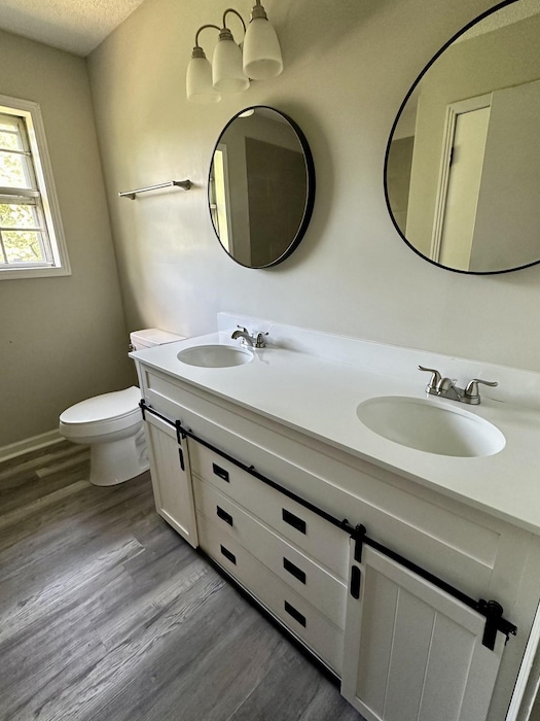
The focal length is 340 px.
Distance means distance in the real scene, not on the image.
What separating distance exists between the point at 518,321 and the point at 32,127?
2853 millimetres

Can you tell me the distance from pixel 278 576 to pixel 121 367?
2252 mm

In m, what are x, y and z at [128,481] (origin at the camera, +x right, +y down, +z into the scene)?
(-0.86, 0.74, 2.13)

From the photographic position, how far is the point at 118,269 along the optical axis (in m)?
2.70

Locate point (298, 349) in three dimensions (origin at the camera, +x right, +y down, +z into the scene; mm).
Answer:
(133, -49, 1525)

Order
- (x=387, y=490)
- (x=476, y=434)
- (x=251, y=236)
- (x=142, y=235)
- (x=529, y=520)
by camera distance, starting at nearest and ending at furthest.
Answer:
1. (x=529, y=520)
2. (x=387, y=490)
3. (x=476, y=434)
4. (x=251, y=236)
5. (x=142, y=235)

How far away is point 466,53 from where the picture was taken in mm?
902

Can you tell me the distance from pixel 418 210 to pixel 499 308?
1.29 ft

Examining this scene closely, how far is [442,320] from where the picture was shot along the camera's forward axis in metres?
1.11

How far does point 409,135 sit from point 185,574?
1.86 meters

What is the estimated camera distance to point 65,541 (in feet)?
5.67

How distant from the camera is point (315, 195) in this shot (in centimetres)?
134

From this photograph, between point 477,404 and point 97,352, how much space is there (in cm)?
265

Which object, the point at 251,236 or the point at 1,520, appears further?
the point at 1,520

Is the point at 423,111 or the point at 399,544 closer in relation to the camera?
the point at 399,544

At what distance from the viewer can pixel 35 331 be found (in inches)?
95.6

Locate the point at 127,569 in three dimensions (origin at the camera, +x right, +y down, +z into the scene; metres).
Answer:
(-0.63, 0.93, 1.55)

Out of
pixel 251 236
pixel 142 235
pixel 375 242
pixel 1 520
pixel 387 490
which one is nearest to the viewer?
pixel 387 490

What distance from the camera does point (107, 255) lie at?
2.64 metres

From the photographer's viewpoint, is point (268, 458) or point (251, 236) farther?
point (251, 236)

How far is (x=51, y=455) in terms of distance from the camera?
2.46 meters

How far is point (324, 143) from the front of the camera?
1.27 metres

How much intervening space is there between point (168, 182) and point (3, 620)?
6.99ft
